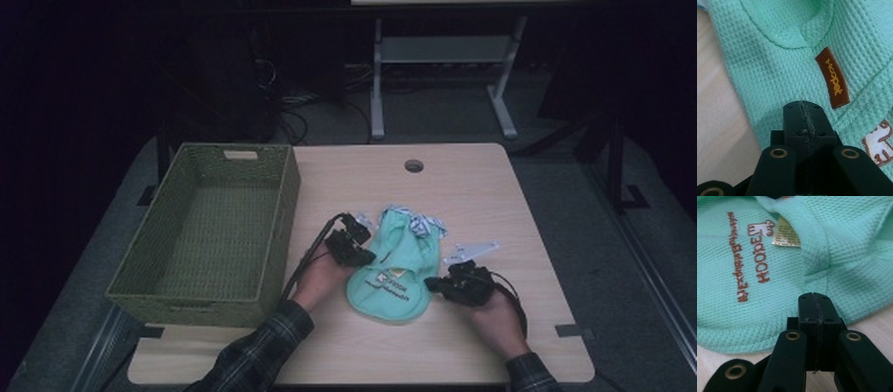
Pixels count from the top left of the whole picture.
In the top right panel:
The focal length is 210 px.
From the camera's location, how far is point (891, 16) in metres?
0.121

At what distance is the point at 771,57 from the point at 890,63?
0.199ft

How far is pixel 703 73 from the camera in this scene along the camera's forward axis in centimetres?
11.8

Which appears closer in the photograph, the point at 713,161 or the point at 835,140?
the point at 835,140

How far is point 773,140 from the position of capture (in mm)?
82

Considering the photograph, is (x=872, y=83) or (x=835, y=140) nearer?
(x=835, y=140)

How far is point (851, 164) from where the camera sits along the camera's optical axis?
65 mm

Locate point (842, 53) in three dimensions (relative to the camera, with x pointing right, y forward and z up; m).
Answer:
(0.026, 0.120, 0.024)

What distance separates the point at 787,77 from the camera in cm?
10.1

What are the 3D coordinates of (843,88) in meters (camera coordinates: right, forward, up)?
(0.025, 0.111, 0.005)

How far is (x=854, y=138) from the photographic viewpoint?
0.318 feet

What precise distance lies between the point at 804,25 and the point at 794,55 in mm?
19

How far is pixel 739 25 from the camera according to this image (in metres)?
0.102

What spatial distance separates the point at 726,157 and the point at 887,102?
0.084 metres

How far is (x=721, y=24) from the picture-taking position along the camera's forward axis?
0.105 m

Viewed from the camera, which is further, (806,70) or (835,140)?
(806,70)

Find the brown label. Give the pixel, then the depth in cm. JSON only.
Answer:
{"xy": [832, 77], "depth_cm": 10.2}

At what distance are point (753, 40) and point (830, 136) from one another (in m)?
0.058
